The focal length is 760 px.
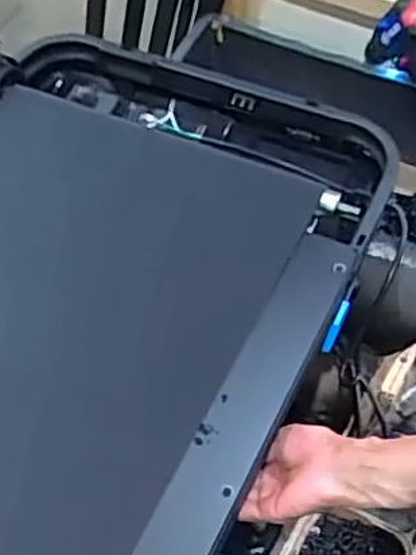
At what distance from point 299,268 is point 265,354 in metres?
0.106

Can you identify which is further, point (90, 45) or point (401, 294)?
point (90, 45)

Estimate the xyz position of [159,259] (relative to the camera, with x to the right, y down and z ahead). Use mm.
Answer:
(-57, -18, 907)

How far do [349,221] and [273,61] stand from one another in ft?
1.793

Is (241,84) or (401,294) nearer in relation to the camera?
(401,294)

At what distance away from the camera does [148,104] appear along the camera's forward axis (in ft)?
3.286

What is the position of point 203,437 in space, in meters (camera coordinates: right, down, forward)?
(-0.003, 0.138, 0.646)

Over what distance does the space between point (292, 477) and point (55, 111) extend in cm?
48.2

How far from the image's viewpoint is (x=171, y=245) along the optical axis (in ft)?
2.949

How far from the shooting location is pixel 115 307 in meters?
0.932

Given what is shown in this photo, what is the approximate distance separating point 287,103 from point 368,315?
271 mm

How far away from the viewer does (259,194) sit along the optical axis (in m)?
0.862

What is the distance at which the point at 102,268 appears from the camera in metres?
0.908

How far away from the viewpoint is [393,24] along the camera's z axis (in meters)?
1.123

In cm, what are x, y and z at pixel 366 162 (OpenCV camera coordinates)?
(18.3, -12.8, 91.3)

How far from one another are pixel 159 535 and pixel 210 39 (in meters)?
0.919

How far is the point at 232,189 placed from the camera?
33.85 inches

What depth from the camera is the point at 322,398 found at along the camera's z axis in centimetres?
105.4

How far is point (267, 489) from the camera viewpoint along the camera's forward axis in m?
0.668

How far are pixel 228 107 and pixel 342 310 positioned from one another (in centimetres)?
32.1
